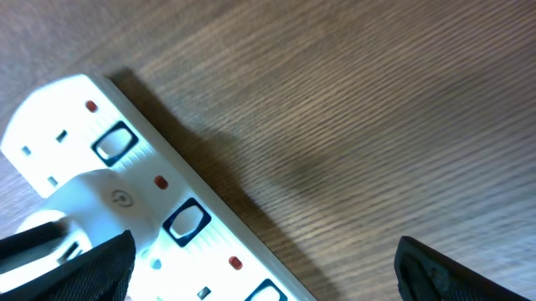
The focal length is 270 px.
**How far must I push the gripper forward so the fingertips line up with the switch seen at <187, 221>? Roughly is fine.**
3 centimeters

